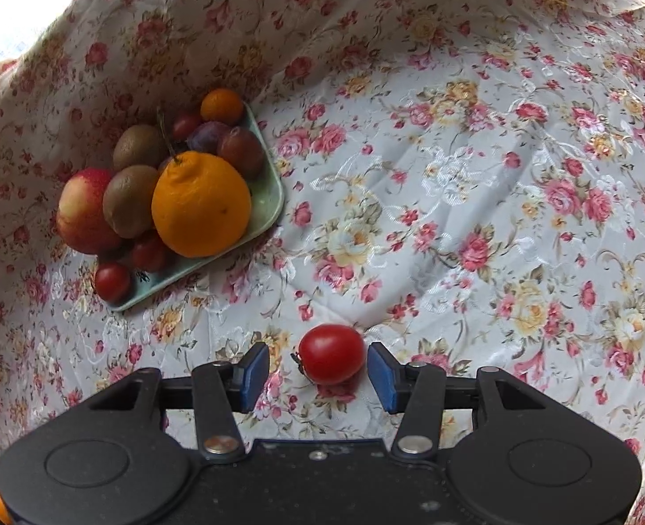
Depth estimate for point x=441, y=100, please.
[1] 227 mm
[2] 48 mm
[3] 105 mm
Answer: 1
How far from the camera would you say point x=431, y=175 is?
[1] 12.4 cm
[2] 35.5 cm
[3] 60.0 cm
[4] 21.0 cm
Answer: 4
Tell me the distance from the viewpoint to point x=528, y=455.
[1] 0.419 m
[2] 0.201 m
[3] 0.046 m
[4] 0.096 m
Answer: 3
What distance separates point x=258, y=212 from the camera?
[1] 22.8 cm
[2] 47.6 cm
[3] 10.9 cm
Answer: 1
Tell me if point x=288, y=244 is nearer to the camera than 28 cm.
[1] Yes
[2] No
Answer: 1
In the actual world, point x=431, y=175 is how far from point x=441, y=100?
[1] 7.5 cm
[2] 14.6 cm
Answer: 1
